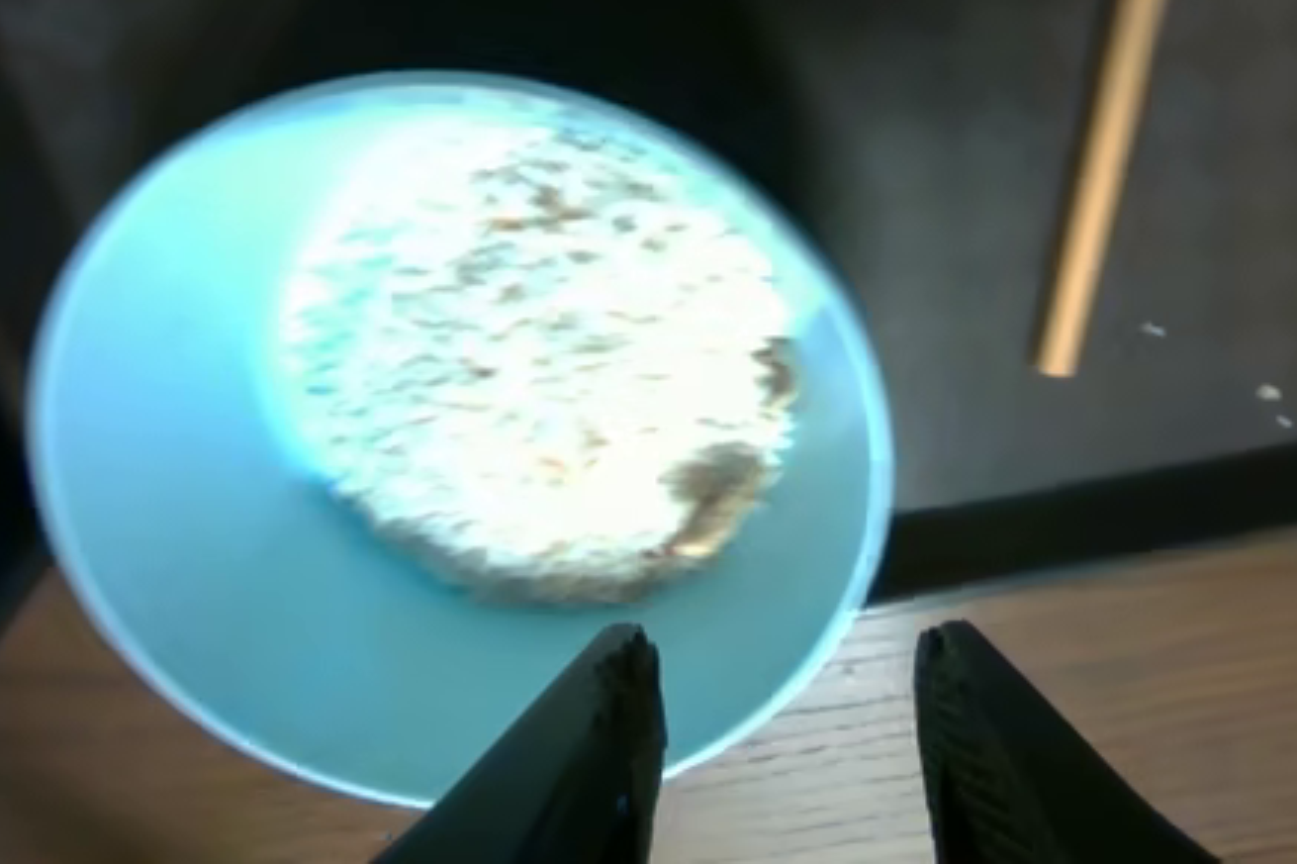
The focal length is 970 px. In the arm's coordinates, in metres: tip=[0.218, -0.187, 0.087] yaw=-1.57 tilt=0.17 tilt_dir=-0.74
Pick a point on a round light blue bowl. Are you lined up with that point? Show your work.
Round light blue bowl: pixel (333, 660)
Where the gripper would land: (723, 368)
Error right in the image ≈ -0.069 m
Error up in the image ≈ -0.045 m
Image right, in the arm's axes = (cos(yaw), sin(yaw)) = (cos(-1.57), sin(-1.57)) = (0.001, -1.000)
Image up, in the arm's axes = (-sin(yaw), cos(yaw)) = (1.000, 0.001)
Move = error right · image right + error up · image up = -0.069 · (0.001, -1.000) + (-0.045) · (1.000, 0.001) = (-0.045, 0.069) m
Goal = tip + move = (0.218, -0.187) + (-0.045, 0.069) = (0.173, -0.118) m
Distance to move = √((-0.045)² + 0.069²) = 0.082 m
Lined up (within 0.02 m)? 0.082 ≥ 0.02, so no
